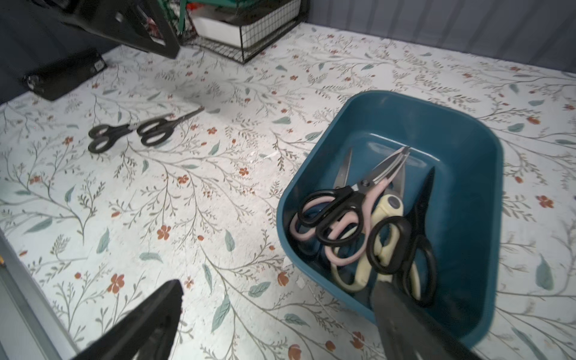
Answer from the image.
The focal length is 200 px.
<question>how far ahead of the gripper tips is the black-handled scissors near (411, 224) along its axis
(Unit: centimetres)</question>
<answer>It's 11.2 centimetres.</answer>
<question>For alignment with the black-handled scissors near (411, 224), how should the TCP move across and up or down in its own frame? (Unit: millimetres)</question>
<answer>You'd move 141 millimetres to the right and 52 millimetres down.</answer>
